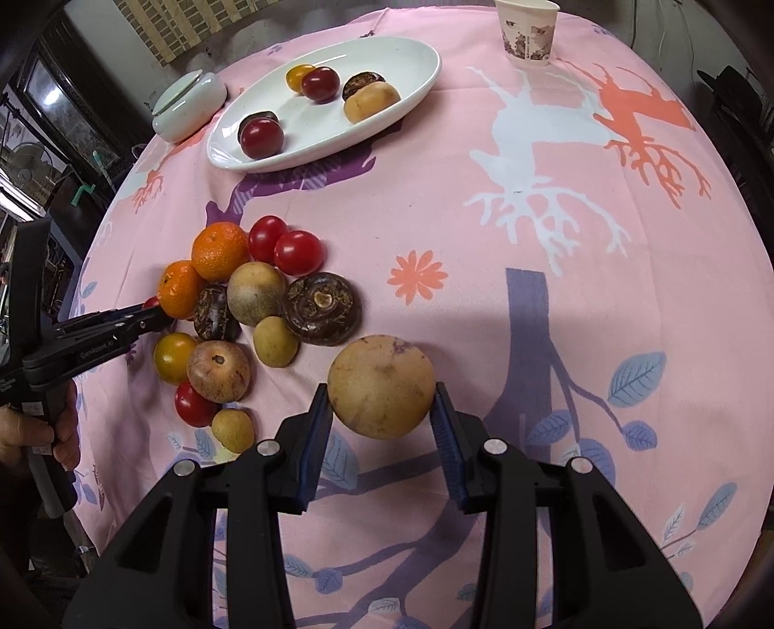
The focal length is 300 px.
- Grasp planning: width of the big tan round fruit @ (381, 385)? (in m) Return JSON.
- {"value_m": 0.041}
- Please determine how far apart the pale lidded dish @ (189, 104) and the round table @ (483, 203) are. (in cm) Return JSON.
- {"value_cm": 45.1}
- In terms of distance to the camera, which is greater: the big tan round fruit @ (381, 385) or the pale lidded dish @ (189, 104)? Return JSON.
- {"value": "pale lidded dish"}
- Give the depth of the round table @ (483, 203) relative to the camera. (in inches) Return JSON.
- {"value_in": 6.8}
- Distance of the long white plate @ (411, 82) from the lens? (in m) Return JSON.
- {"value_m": 0.221}
